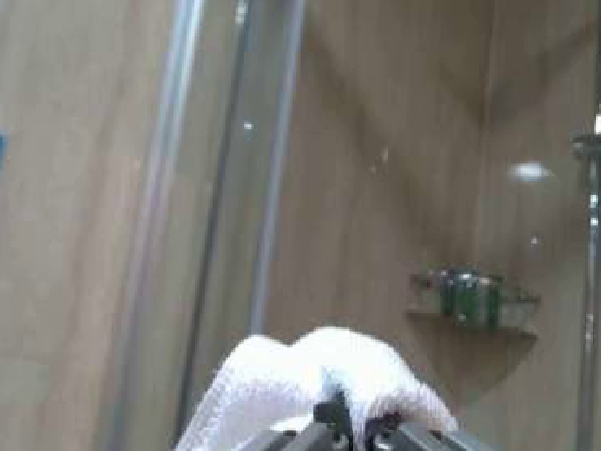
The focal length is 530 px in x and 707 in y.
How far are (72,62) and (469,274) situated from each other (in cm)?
92.2

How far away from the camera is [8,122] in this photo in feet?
3.042

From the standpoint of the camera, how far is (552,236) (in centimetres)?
111.8

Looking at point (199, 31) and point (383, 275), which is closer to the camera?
point (199, 31)

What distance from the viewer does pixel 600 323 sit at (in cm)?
99.5

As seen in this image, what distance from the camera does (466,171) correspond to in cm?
130.1

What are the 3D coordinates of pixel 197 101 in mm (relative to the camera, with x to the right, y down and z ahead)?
(-187, -170, 993)

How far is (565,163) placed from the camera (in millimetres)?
1083

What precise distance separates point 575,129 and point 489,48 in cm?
32.8

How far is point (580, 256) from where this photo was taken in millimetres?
1051

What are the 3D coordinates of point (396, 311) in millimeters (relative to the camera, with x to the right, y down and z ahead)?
(224, 150, 1211)

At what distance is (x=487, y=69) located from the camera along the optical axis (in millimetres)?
1326

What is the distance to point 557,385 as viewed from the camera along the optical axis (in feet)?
3.418

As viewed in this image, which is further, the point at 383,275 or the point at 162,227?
the point at 383,275

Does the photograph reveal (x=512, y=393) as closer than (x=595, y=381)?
No

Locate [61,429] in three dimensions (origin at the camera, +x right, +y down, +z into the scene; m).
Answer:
(-0.403, 0.258, 0.909)

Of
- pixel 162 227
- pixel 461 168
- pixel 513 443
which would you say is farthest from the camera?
pixel 461 168

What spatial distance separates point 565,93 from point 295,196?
1.948ft

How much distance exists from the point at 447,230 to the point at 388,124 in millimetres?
257

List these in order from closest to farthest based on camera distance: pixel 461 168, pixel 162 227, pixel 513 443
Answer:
pixel 162 227
pixel 513 443
pixel 461 168

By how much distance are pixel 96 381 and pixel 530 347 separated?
0.868m

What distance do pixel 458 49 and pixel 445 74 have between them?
0.254 feet

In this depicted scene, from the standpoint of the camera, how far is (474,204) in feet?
4.430
